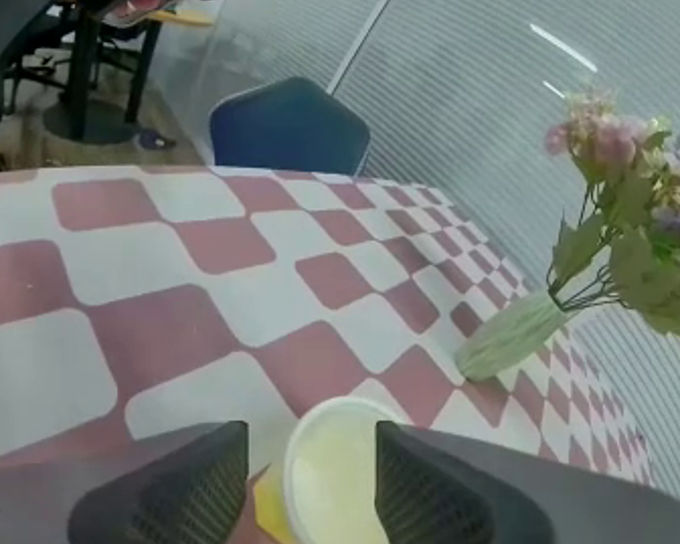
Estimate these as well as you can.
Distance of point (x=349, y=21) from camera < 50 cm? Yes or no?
No

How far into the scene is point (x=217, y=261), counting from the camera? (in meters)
0.253 m

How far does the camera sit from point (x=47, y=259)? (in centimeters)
16.1 cm

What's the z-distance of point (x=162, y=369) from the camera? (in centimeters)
16.9 cm

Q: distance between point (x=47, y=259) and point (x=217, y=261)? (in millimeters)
134 mm

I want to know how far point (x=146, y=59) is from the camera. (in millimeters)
1354 mm

